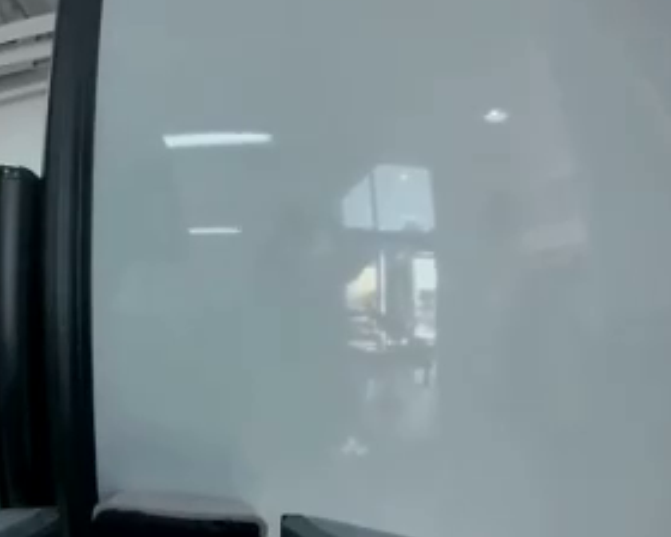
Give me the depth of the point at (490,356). Around 15.6 cm
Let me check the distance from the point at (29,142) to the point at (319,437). Around 244.2 cm
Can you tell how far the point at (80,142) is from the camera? Around 10.9 cm
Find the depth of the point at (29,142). Around 162.2 cm
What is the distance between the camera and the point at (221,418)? Around 11.2 cm
